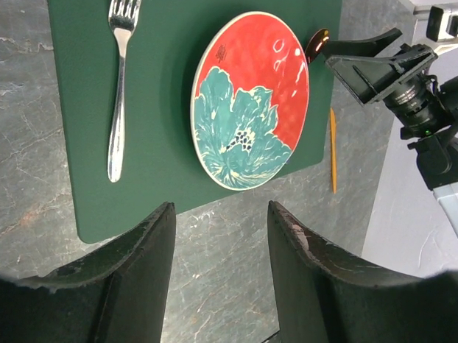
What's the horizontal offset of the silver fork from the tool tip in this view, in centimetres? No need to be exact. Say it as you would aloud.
Left: nine centimetres.
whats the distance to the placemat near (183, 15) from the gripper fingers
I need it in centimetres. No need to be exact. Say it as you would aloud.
Twenty-five centimetres.
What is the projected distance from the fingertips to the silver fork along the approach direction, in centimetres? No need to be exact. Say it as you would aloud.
Twenty centimetres.
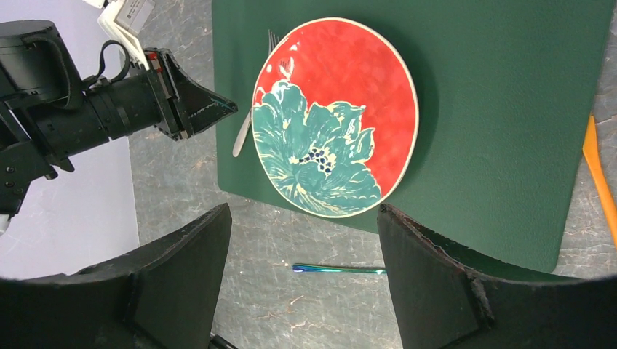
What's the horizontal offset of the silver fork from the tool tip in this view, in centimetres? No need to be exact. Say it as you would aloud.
Left: eleven centimetres.
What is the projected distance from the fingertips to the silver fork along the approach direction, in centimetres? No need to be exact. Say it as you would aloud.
Twenty-five centimetres.
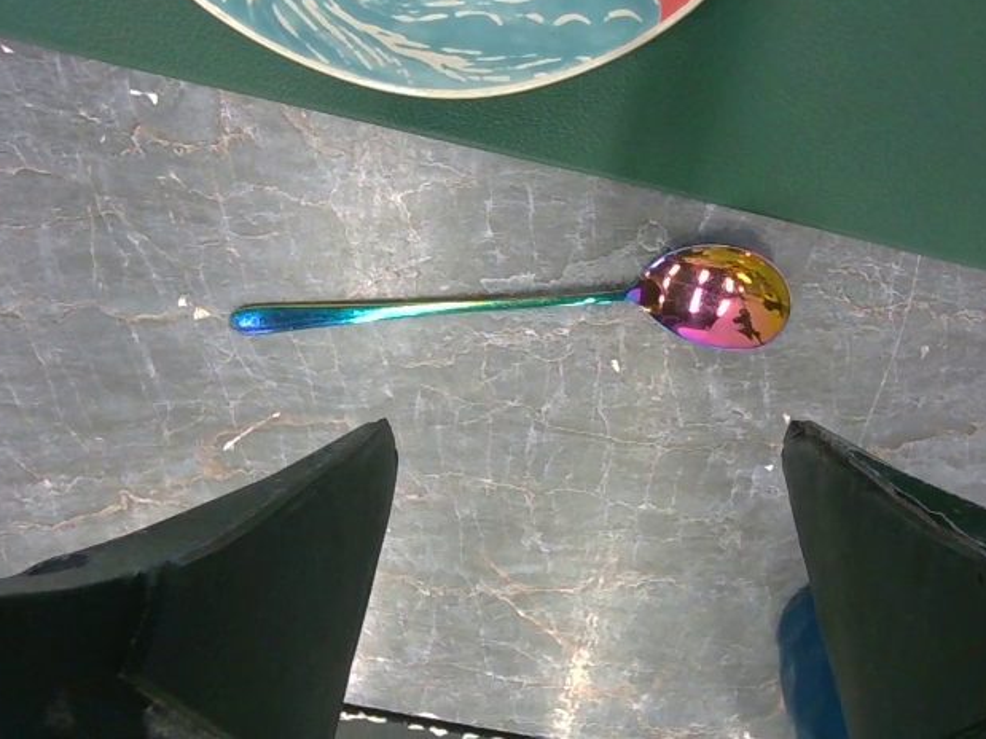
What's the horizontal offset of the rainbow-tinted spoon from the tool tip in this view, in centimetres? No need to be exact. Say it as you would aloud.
Right: four centimetres.
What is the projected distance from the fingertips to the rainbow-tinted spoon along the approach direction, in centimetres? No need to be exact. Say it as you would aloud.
Eight centimetres.
